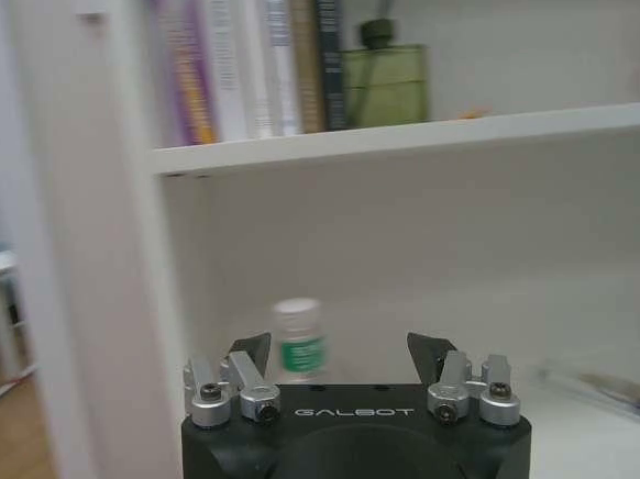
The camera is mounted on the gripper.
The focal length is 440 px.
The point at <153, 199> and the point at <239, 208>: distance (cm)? Approximately 23.6 cm.
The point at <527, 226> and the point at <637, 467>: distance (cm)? Approximately 28.6 cm.
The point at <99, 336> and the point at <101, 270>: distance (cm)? Approximately 9.2 cm.
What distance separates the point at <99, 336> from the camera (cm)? That's 56.7 cm.
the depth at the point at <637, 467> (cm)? Estimated at 39.6 cm.
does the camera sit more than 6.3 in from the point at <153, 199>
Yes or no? yes
